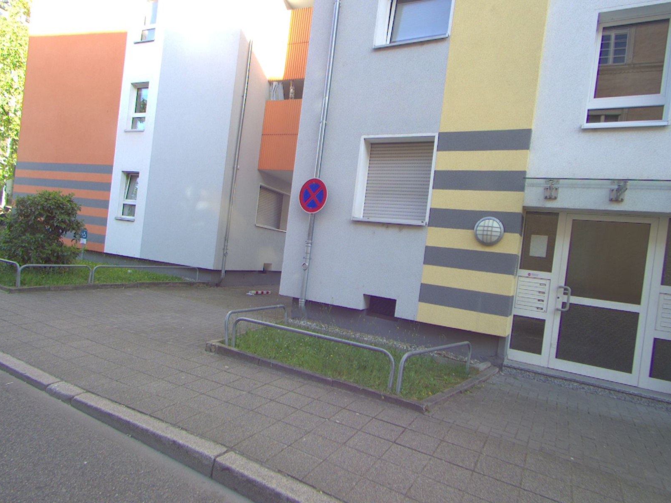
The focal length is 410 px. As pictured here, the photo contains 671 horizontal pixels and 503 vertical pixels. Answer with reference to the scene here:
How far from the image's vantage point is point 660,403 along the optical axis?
16.7 ft

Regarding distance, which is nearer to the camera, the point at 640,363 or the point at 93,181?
the point at 640,363

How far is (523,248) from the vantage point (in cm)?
616

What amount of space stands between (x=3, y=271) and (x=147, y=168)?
523cm

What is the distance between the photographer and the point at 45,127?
14.9 metres

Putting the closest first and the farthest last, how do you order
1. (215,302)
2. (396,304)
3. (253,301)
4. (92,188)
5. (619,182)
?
(619,182) → (396,304) → (215,302) → (253,301) → (92,188)

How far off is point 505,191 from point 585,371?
8.46 ft

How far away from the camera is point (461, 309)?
607 cm

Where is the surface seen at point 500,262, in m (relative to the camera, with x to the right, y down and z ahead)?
(2.28, 0.15, 5.87)

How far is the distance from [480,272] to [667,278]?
7.15 feet

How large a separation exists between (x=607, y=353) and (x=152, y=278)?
32.0 feet

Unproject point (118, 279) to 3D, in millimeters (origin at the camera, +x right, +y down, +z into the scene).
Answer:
(-5279, 654, 9806)

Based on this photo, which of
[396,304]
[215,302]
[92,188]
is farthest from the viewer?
[92,188]

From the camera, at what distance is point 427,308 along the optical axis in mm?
6302

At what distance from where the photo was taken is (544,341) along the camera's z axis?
588 centimetres

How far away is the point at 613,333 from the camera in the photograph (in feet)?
18.5

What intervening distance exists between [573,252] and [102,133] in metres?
14.2

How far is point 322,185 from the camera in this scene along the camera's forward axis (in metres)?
7.06

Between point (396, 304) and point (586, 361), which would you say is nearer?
point (586, 361)

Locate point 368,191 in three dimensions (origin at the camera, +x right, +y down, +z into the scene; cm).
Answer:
(56, -99, 719)

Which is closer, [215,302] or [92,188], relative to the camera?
[215,302]

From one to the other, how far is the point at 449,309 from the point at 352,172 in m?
2.66

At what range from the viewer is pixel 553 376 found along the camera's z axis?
5.57m
